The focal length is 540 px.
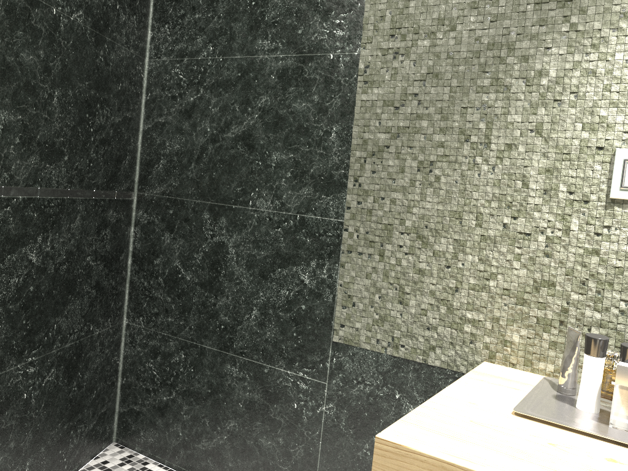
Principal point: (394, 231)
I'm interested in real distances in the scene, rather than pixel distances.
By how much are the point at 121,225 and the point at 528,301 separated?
5.36ft

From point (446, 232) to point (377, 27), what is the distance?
693 millimetres

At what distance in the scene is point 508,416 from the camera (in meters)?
1.14

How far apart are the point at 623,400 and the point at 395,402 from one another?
11636 mm

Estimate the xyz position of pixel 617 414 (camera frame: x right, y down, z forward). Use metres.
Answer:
(4.85, 3.98, 11.66)

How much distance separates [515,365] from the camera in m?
1.51

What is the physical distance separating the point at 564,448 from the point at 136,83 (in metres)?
2.04

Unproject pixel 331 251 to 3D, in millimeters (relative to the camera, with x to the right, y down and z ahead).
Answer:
(-210, 66, 1791)

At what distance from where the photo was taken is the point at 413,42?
165 cm

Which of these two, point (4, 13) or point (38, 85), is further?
point (38, 85)

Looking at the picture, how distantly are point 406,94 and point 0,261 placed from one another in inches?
50.2

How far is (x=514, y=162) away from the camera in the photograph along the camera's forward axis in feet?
4.95

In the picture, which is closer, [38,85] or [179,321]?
[38,85]

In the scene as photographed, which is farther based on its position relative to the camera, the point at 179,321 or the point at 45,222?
the point at 179,321

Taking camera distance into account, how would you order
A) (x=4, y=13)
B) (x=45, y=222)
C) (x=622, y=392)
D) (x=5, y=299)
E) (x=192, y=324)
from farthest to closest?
1. (x=622, y=392)
2. (x=192, y=324)
3. (x=45, y=222)
4. (x=5, y=299)
5. (x=4, y=13)

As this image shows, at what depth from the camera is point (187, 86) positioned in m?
2.10

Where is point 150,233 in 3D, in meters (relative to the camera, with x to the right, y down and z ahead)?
(-1.00, 0.01, 2.20)

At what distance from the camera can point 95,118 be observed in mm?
1904

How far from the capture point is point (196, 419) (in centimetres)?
208

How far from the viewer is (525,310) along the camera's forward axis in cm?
149

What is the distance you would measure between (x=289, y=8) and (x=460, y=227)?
996 mm

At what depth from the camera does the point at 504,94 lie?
5.00 feet

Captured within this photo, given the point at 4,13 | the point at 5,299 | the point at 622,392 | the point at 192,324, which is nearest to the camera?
the point at 4,13
